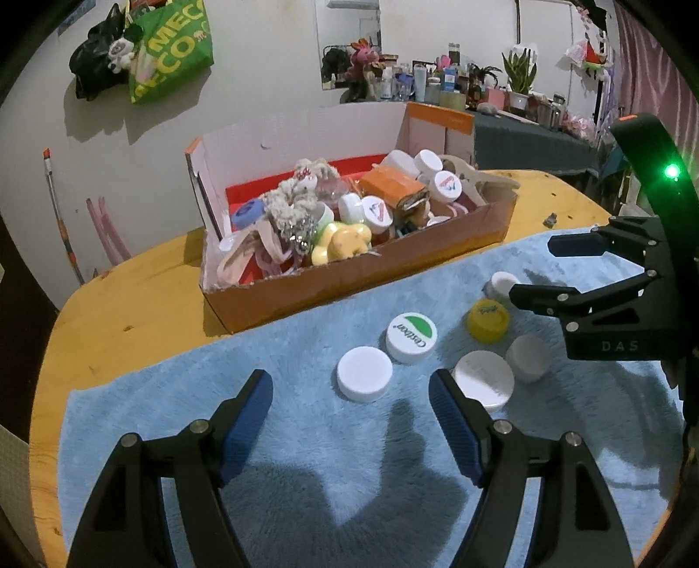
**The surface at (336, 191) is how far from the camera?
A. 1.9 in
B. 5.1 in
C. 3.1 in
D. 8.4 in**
D

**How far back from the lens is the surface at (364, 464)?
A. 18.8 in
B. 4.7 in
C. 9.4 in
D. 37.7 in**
B

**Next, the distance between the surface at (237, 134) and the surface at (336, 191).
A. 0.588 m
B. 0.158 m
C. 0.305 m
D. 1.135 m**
B

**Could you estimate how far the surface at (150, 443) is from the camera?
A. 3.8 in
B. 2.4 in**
B

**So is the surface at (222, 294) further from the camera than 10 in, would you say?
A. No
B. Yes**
A

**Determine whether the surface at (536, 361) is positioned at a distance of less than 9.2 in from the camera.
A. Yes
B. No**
A

